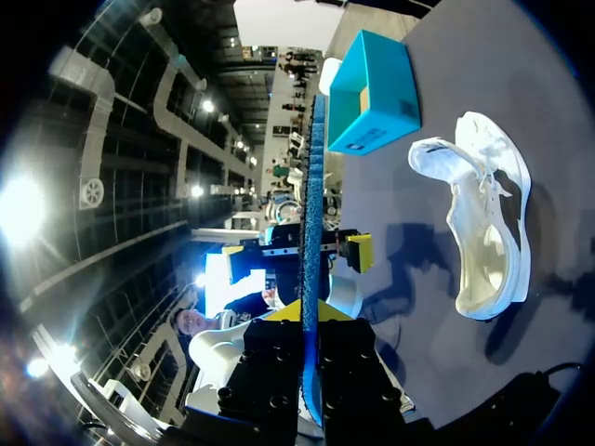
camera to pixel (300,112) distance pls
(in feet) Format: JSON -> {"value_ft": 20.6}
the depth at pixel (406,270)? (in feet) Format: JSON -> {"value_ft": 1.4}
If I drew a straight line from pixel (186,161) to pixel (255,87), how long would it be? (in feet) Format: JSON -> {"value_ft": 13.1}
For this image, determine the depth of pixel (456,311). (in feet) Format: JSON -> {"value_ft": 0.8}
